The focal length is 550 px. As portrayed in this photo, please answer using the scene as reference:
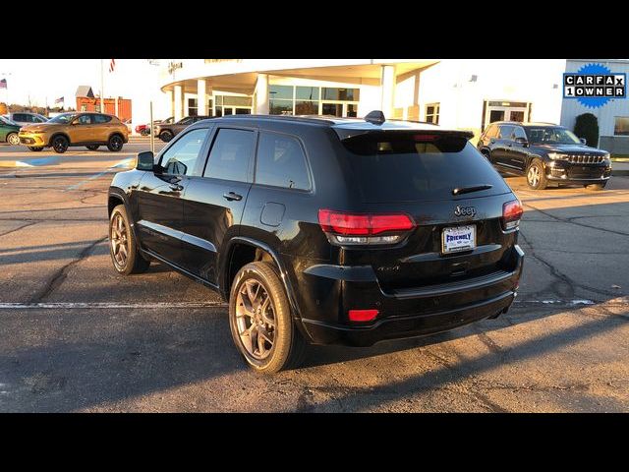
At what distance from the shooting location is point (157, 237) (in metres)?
5.29

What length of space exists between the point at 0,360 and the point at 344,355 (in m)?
2.51

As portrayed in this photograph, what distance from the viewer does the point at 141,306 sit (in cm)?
517

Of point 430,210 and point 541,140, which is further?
point 541,140

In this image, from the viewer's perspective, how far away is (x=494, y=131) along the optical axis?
1712 cm

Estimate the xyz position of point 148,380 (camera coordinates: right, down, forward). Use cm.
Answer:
(-112, 97, 371)

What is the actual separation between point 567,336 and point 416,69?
28246mm

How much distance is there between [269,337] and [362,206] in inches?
48.1

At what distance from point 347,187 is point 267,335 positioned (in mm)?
1248

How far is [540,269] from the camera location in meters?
6.75

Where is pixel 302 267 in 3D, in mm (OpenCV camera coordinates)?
(-76, 199, 3420)

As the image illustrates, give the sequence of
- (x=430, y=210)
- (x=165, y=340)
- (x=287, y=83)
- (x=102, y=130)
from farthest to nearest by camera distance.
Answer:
(x=287, y=83)
(x=102, y=130)
(x=165, y=340)
(x=430, y=210)

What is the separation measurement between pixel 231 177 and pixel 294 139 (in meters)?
0.73

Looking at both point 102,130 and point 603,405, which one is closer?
point 603,405

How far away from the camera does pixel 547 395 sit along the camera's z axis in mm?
3613

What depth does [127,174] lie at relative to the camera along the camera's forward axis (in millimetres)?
5992

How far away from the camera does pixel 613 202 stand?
12.9 m

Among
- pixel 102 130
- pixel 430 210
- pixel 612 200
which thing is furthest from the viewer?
pixel 102 130

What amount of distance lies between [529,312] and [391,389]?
223 centimetres

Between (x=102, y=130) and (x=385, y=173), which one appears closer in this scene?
(x=385, y=173)

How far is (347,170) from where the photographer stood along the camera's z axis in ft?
11.2

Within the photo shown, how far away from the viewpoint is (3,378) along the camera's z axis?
12.1 ft

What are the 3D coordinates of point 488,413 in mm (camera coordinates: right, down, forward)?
(1067, 1085, 3365)
